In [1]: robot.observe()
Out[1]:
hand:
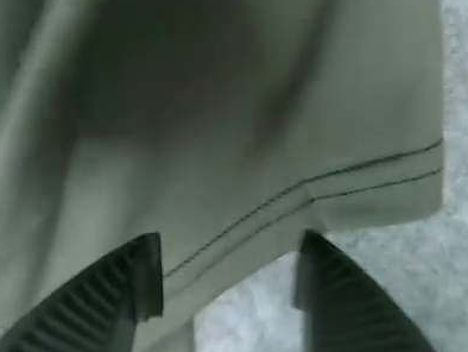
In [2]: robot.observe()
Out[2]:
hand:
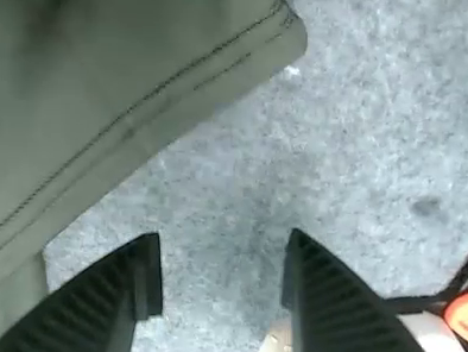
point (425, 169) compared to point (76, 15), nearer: point (76, 15)
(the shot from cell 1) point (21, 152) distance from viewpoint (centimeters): 17.0
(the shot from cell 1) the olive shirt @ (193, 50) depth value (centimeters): 16.6
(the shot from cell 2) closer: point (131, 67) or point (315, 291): point (315, 291)
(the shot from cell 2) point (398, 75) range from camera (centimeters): 19.8
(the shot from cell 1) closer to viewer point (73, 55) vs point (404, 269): point (73, 55)
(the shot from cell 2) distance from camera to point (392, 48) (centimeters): 19.3
